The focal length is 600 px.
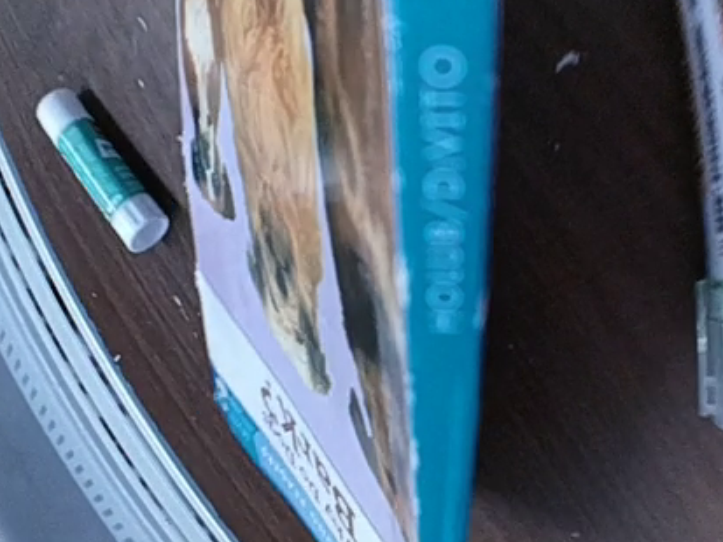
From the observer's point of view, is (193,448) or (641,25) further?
(193,448)

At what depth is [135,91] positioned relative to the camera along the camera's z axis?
0.717ft

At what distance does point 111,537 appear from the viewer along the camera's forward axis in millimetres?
352

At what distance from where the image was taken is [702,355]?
0.134m

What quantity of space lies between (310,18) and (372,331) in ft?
0.146

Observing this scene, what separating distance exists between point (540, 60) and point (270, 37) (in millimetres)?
77

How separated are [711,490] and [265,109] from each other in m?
0.157

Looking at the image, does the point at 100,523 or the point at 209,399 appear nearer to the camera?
the point at 209,399

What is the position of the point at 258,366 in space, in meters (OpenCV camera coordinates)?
(-0.030, 0.027, 0.167)

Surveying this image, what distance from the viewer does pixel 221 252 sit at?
0.555 feet

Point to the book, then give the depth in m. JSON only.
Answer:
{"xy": [442, 215], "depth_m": 0.045}

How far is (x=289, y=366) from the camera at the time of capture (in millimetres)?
136

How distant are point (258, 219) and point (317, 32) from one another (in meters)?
0.057

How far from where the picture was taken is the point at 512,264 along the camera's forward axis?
15.9 cm

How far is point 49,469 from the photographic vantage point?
373 mm

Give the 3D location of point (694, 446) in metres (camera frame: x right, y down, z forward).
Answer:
(0.093, 0.050, 0.145)

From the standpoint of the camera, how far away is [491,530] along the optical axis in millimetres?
191

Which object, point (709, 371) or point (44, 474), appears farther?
point (44, 474)
